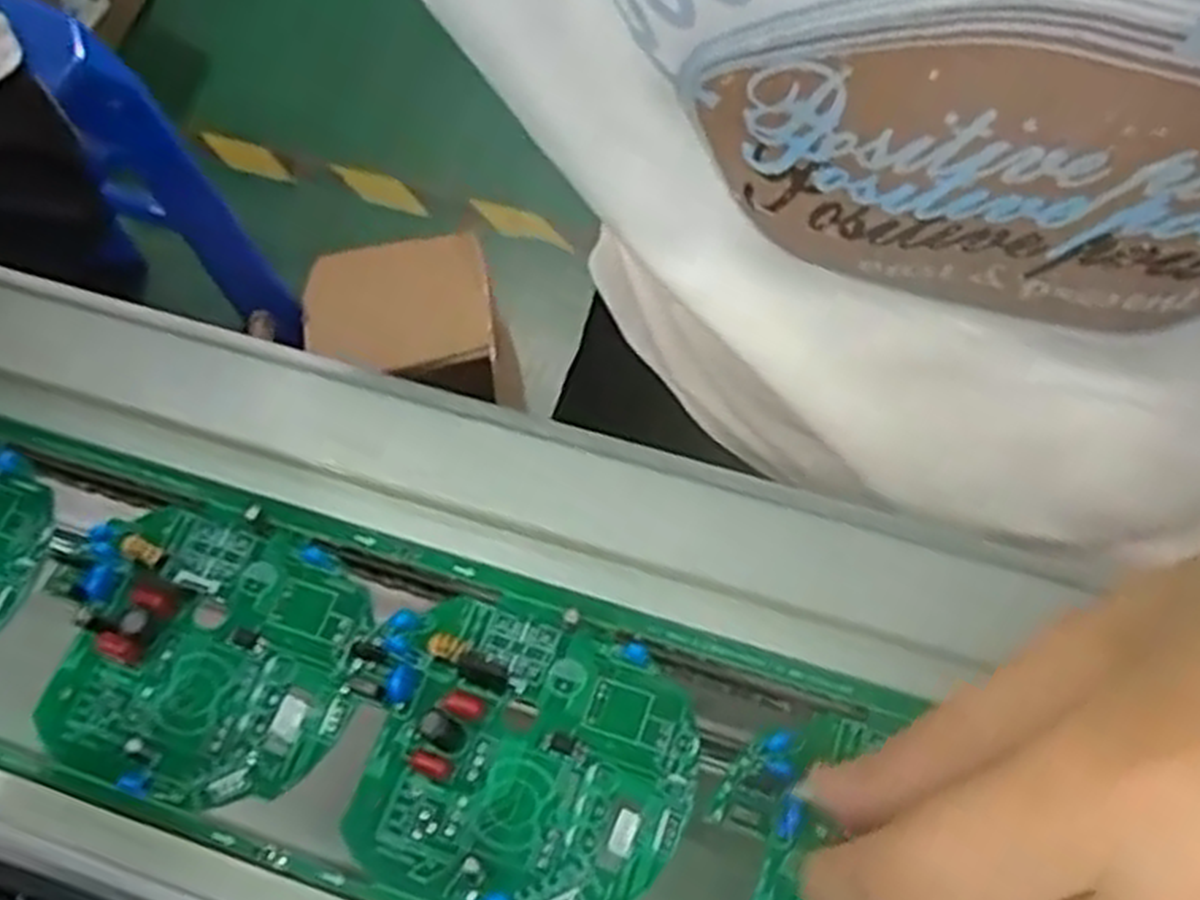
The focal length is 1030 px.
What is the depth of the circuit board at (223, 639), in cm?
28.6
